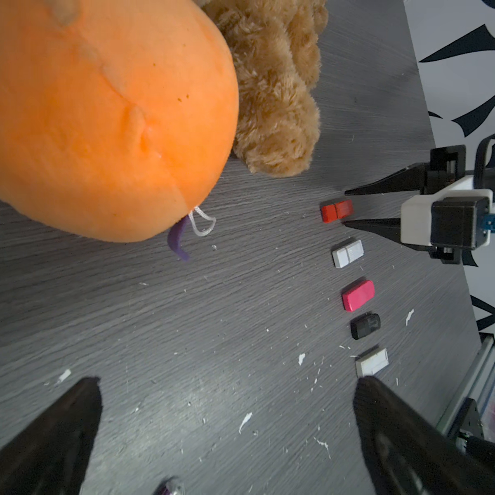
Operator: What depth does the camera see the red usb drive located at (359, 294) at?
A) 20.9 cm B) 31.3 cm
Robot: B)
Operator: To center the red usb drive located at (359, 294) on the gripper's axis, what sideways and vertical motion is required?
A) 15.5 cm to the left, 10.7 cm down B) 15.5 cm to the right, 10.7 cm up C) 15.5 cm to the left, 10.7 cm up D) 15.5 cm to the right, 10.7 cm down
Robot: D)
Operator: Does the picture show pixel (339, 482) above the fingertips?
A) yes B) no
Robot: B)
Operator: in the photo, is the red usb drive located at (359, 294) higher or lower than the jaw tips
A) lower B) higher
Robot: B)
